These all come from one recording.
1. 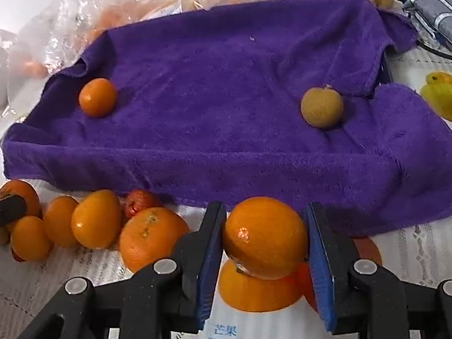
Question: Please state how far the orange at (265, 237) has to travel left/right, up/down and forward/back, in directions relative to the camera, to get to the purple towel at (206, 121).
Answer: Left 45 millimetres, up 45 millimetres, forward 125 millimetres.

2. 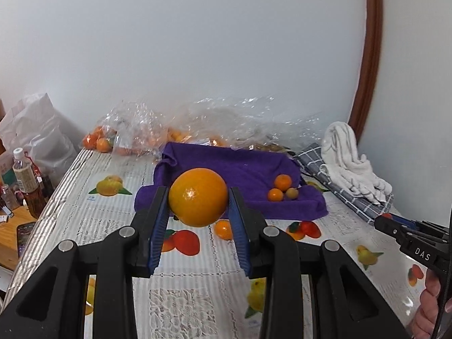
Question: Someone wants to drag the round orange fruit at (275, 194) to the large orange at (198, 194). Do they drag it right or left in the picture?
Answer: Left.

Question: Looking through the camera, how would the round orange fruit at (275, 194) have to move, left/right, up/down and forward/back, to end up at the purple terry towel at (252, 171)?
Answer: Left 22 millimetres, up 33 millimetres, forward 109 millimetres.

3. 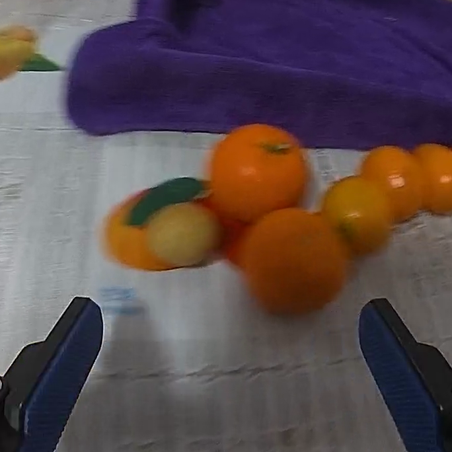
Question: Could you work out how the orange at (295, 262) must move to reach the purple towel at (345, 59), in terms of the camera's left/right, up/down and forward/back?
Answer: Right 60 millimetres, up 119 millimetres, forward 135 millimetres.

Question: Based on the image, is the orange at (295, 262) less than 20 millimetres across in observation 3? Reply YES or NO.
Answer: NO.

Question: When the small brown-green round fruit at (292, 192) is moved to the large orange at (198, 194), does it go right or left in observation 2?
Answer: Left.

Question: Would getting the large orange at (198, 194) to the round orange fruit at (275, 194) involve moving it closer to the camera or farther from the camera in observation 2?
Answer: Farther.

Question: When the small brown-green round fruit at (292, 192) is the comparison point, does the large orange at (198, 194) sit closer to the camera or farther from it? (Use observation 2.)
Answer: Closer.

